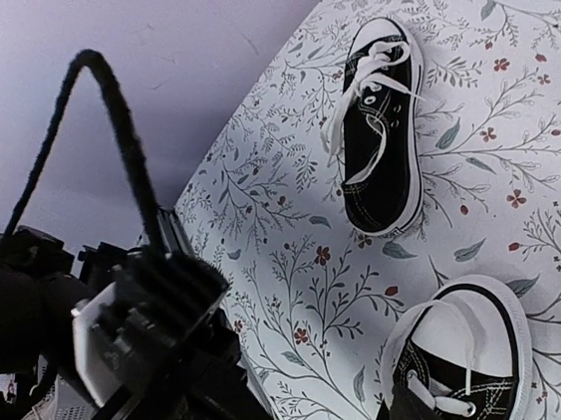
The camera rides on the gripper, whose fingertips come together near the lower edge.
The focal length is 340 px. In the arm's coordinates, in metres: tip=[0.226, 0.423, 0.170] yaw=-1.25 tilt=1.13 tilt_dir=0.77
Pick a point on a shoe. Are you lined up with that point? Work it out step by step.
Shoe: pixel (382, 188)
Spot straight below the gripper: (449, 395)
Offset right in the picture ≈ -0.007 m
Offset up in the picture ≈ 0.147 m
Picture right, in the arm's axes = (cos(yaw), sin(yaw)) = (cos(-1.25), sin(-1.25)) = (0.315, -0.949)
Picture up, in the arm's axes = (-sin(yaw), cos(yaw)) = (0.949, 0.315)
Move = offset right * picture right + offset up * picture up = -0.007 * (0.315, -0.949) + 0.147 * (0.949, 0.315) = (0.137, 0.053) m
New position = tip + move = (0.226, 0.423) + (0.137, 0.053) = (0.363, 0.476) m
Distance to move = sqrt(0.137^2 + 0.053^2) = 0.147 m
Lined up (within 0.02 m)? 0.147 >= 0.02, so no
